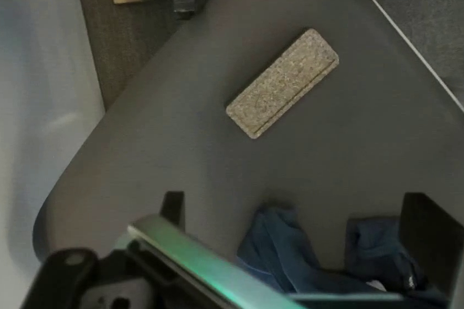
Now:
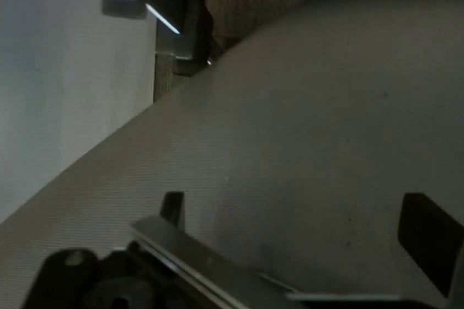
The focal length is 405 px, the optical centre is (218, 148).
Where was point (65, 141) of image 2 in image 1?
[53, 90]
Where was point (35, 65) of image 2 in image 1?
[19, 32]
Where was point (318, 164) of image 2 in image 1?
[275, 44]
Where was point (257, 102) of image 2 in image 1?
[242, 21]
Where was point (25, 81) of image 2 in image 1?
[18, 47]
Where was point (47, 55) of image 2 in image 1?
[22, 22]
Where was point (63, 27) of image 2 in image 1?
out of view
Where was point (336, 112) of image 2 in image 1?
[278, 18]
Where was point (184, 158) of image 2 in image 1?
[213, 57]
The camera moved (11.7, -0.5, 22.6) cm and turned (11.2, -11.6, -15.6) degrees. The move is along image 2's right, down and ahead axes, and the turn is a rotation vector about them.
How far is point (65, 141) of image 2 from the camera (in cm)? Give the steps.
Match in image 1: (53, 90)
Lens distortion: small
With the camera's turn undone = (53, 90) rotated by (-11.2, 11.6, 15.6) degrees = (153, 141)
Parallax in x = 153 - 65 = 88 px
Pixels from centre = 153 - 218 = -65 px
Depth = (focal length · move right - pixels from centre · move ahead) / parallax = (405 · 11.7 - (-65) · 22.6) / 88 = (4738.5 - (-1469)) / 88 = 6207.5 / 88 = 70.5 cm
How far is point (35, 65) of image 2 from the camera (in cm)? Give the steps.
Match in image 1: (19, 32)
Lens distortion: small
With the camera's turn undone = (19, 32) rotated by (-11.2, 11.6, 15.6) degrees = (142, 85)
Parallax in x = 142 - 35 = 107 px
Pixels from centre = 142 - 218 = -76 px
Depth = (focal length · move right - pixels from centre · move ahead) / parallax = (405 · 11.7 - (-76) · 22.6) / 107 = (4738.5 - (-1717.6)) / 107 = 6456.1 / 107 = 60.3 cm
